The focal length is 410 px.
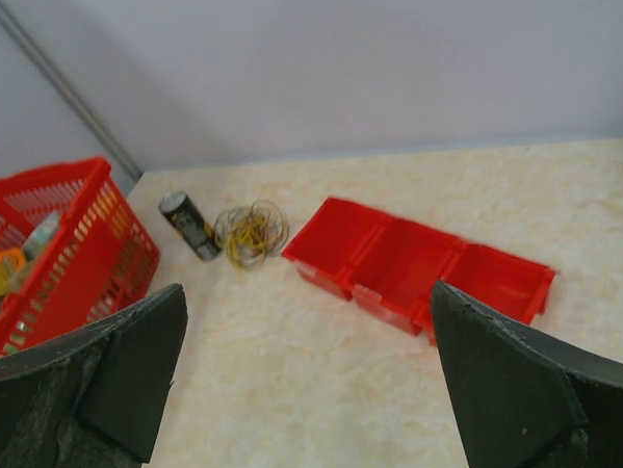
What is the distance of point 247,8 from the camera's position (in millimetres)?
712

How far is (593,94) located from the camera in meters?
0.67

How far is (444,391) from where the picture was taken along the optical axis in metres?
0.52

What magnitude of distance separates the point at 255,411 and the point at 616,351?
47.6cm

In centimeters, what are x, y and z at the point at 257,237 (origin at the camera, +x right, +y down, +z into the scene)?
(-10.6, 0.7, 80.2)

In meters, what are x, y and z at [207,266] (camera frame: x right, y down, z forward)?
(-0.204, 0.064, 0.806)

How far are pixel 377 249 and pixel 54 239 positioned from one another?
479mm

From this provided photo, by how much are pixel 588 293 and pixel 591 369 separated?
22.50 inches

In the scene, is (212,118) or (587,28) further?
(212,118)

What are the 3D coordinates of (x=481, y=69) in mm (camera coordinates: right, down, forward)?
(289, -281, 685)

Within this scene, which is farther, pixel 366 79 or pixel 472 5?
pixel 366 79

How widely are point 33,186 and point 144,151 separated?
34.1cm

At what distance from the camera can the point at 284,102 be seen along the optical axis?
2.777ft

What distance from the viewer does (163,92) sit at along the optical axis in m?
0.91

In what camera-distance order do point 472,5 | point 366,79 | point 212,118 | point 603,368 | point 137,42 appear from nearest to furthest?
point 603,368, point 472,5, point 366,79, point 137,42, point 212,118

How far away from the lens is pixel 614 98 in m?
0.66

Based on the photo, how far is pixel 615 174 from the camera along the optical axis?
0.65 metres

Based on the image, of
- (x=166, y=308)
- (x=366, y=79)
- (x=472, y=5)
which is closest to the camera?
(x=166, y=308)

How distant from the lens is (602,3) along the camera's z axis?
1.861ft

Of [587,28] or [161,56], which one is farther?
[161,56]

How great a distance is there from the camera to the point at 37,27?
2.820 feet

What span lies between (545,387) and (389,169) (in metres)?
0.78

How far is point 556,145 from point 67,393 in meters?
0.84
